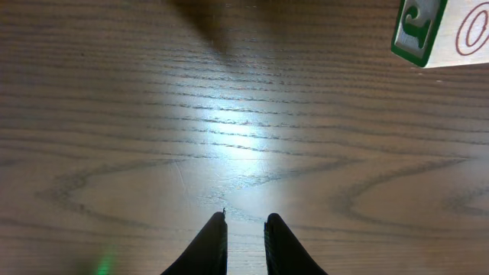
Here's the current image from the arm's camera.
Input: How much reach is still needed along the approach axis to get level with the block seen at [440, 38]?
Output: About 3.4 centimetres.
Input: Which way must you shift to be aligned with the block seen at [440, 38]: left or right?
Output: Right, I think.
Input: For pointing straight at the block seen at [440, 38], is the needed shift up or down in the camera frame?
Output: Looks like up.
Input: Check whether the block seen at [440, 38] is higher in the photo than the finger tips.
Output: Yes.
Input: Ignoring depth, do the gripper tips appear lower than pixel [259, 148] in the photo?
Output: Yes.
